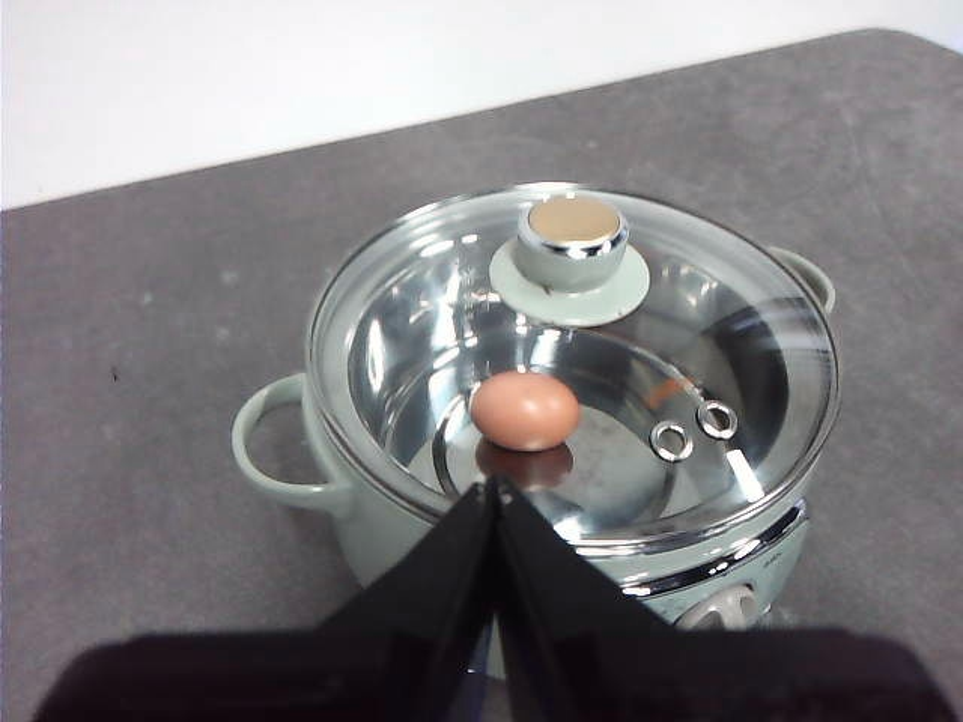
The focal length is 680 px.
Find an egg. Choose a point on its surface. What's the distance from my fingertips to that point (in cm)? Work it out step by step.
Where the fingertips would meet: at (492, 499), depth ≈ 13.3 cm
Egg: at (527, 412), depth ≈ 34.6 cm
Ahead = object depth - fingertip depth = 34.6 - 13.3 = 21.3 cm
Right of the fingertips ≈ 1.8 cm
Down from the fingertips ≈ -0.1 cm
Distance = √(ahead² + right² + down²) = √(21.3² + 1.8² + (-0.1)²) = 21.4 cm
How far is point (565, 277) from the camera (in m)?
0.277
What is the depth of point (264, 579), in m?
0.377
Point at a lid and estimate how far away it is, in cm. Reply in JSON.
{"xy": [738, 352], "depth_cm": 35.2}
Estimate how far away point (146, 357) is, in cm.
50.4
